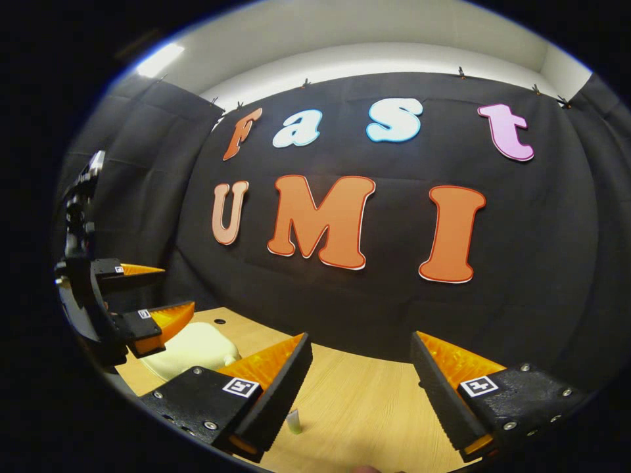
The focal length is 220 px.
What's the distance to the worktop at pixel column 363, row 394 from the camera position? Approx. 41.5cm.
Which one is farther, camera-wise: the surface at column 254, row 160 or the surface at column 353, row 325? The surface at column 254, row 160.
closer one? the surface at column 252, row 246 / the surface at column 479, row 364 The surface at column 479, row 364.
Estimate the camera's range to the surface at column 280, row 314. Approx. 76.9cm.
